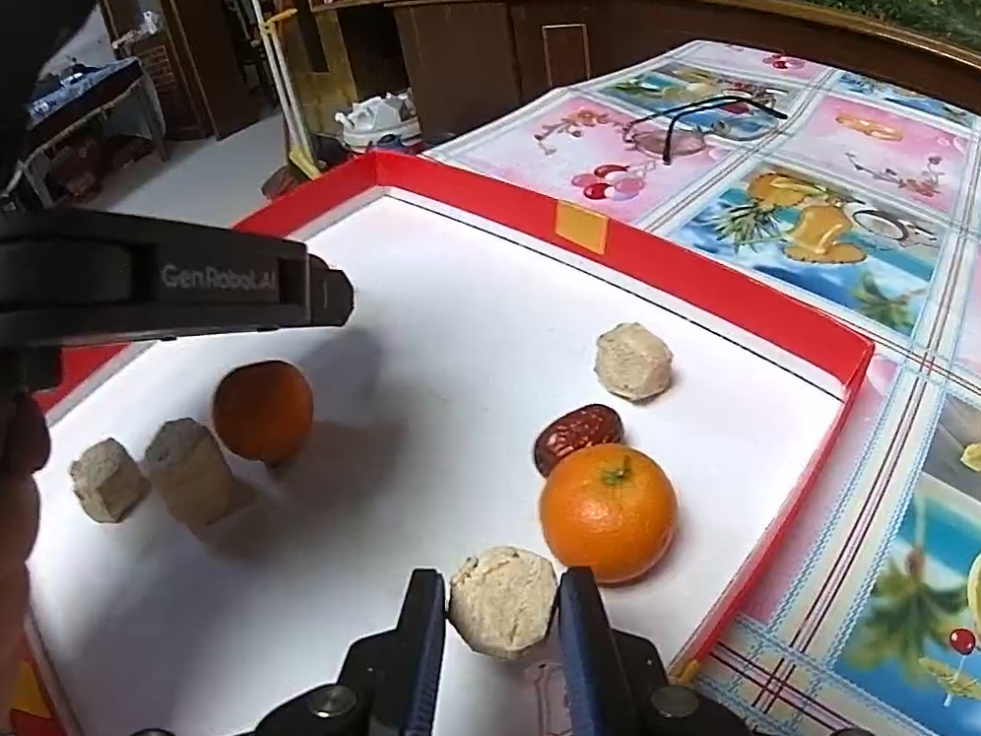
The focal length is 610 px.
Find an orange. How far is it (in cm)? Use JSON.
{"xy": [610, 508], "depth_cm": 13.7}
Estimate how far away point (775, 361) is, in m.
0.195
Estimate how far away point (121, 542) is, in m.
0.175
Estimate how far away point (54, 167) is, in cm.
263.7
